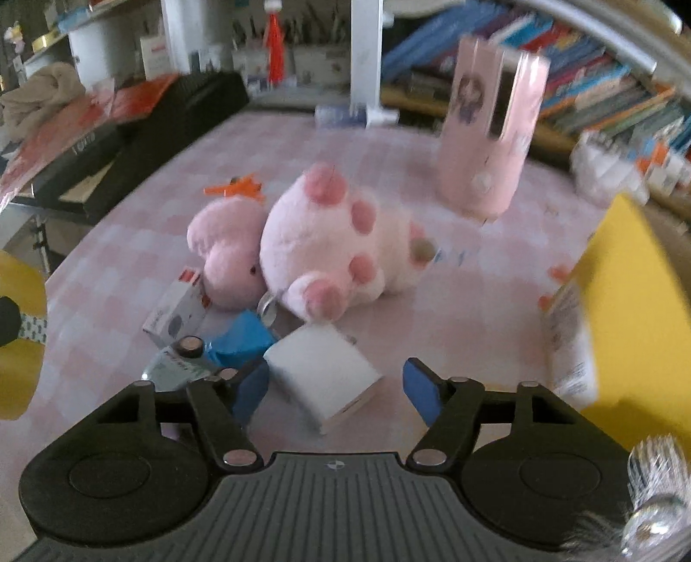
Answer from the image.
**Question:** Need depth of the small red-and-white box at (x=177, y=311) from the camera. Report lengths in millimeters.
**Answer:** 182 millimeters

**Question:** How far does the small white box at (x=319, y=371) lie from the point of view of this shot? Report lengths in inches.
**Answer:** 6.2 inches

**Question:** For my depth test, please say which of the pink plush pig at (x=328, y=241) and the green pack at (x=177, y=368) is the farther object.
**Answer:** the pink plush pig

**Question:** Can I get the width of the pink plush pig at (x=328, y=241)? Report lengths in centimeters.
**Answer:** 8.9 centimeters

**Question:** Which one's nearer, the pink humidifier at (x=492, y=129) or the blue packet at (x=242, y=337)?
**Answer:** the blue packet

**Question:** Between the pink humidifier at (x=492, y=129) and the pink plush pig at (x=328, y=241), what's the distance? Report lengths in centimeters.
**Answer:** 17.6 centimeters

